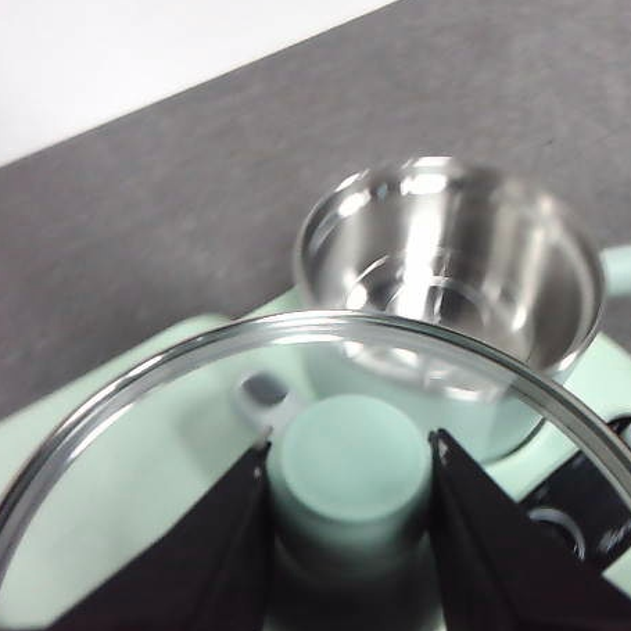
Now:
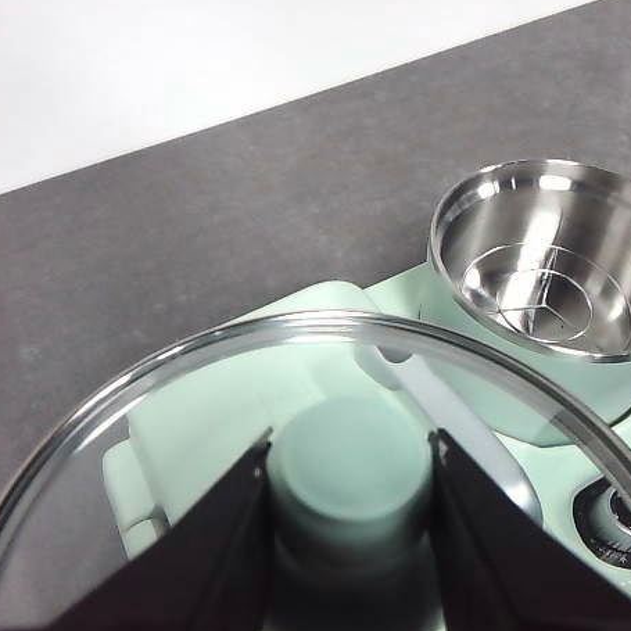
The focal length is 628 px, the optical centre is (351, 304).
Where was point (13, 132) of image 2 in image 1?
out of view
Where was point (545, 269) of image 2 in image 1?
[438, 276]
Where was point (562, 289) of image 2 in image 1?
[457, 297]
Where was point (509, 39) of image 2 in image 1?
[391, 15]
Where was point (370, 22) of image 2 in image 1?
[235, 8]
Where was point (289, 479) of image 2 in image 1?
moved
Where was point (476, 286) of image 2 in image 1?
[362, 306]
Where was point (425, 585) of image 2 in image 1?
on the gripper
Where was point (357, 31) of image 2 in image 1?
[220, 18]
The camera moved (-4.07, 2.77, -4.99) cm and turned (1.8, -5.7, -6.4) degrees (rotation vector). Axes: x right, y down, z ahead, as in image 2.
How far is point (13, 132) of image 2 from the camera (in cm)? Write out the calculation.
In image 1: out of view, so can't triangulate
Depth by eye: about 56.1 cm
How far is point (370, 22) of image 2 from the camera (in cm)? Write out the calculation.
In image 1: (235, 8)
Lens distortion: small
Without the rotation = (235, 8) rotated by (-1.8, 5.7, 6.4) degrees = (331, 27)
Parallax in x = 331 - 370 = -39 px
Pixels from centre = 331 - 351 = -20 px
Depth = (focal length * move right - pixels from centre * move ahead) / parallax = (628 * (-4.07) - (-20) * (-4.99)) / (-39) = (-2555.96 - 99.8) / (-39) = -2655.76 / (-39) = 68.1 cm
